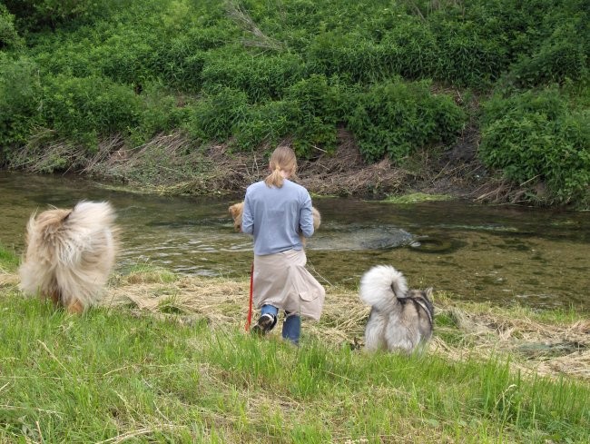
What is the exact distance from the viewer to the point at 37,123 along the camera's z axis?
22266 mm

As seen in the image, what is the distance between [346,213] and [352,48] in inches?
261

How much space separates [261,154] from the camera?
64.4 ft

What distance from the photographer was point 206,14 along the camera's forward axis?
89.0 feet

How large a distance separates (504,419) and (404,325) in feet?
7.09

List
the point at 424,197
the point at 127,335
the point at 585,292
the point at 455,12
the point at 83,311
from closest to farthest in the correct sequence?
the point at 127,335 → the point at 83,311 → the point at 585,292 → the point at 424,197 → the point at 455,12

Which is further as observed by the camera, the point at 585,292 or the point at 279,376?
the point at 585,292

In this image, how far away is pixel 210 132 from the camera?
20578 millimetres

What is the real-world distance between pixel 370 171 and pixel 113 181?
7178 mm

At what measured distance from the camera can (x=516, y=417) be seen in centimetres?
436

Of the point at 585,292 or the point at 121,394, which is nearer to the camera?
the point at 121,394

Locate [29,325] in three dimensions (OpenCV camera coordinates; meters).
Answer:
(-1.95, 0.76, 5.39)

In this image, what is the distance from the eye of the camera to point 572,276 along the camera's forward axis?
11.4 metres

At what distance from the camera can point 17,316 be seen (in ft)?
19.3

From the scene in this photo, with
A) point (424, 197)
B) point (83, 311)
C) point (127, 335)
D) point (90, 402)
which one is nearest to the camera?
point (90, 402)

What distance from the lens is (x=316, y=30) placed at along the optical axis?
23.6 metres

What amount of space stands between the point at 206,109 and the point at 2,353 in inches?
657

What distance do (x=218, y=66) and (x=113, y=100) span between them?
3.34 meters

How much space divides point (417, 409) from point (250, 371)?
42.6 inches

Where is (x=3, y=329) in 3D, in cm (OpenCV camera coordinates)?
(-209, 77, 526)

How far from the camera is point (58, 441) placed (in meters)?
3.60

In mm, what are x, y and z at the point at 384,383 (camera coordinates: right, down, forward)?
(574, 1038, 4723)
